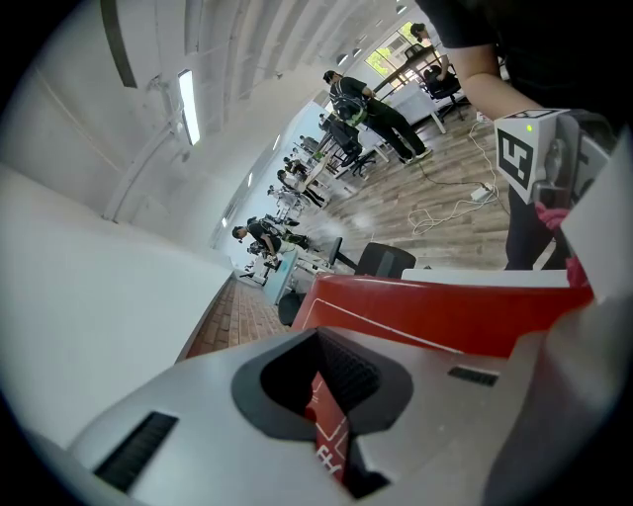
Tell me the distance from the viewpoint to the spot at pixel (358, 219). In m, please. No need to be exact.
roughly 2.38 meters
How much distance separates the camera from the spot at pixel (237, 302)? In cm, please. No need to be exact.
roughly 131 centimeters
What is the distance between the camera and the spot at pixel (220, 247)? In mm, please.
roughly 3518 millimeters
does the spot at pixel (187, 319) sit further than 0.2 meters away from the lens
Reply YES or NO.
YES
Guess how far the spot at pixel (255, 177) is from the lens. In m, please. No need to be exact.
roughly 3.69 meters
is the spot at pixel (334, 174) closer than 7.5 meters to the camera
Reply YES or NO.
YES
